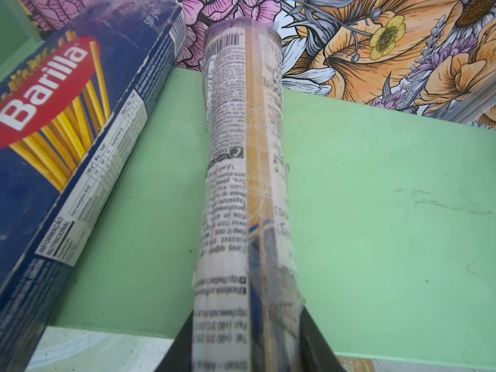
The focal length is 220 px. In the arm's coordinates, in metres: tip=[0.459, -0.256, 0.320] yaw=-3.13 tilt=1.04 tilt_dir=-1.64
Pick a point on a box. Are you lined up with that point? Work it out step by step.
Box: at (43, 142)
Going straight down, the gripper lands at: (247, 309)
Gap right in the image ≈ -0.097 m
Gap up in the image ≈ 0.061 m
Image right, in the arm's axes = (cos(yaw), sin(yaw)) = (cos(-3.13), sin(-3.13)) = (-1.000, -0.012)
Image up, in the arm's axes = (-sin(yaw), cos(yaw)) = (0.012, -1.000)
Move = gap right * image right + gap up * image up = -0.097 * (-1.000, -0.012) + 0.061 * (0.012, -1.000) = (0.098, -0.060) m
Target = tip + move = (0.459, -0.256) + (0.098, -0.060) = (0.557, -0.316) m
Distance to move = sqrt(0.098^2 + (-0.060)^2) = 0.115 m
Lined up (within 0.02 m)? 0.115 >= 0.02, so no
